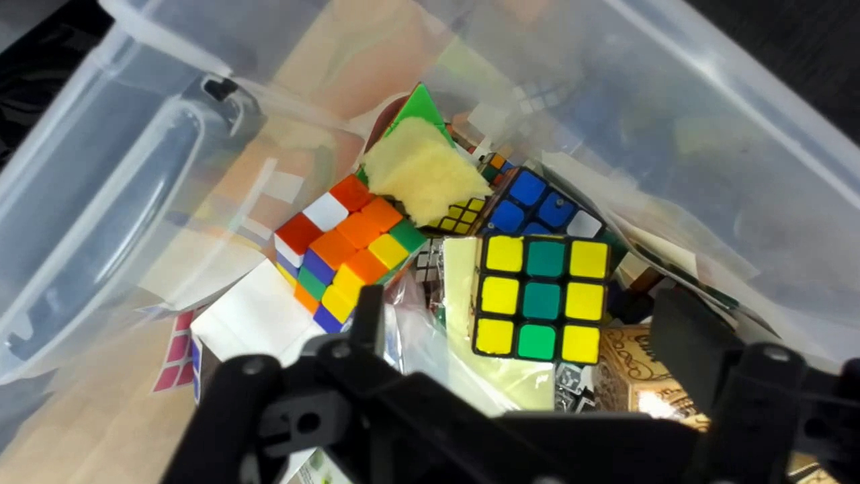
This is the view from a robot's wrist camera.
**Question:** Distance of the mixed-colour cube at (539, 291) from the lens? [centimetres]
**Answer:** 21.6 centimetres

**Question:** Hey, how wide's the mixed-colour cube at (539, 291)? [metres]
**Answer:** 0.057 metres

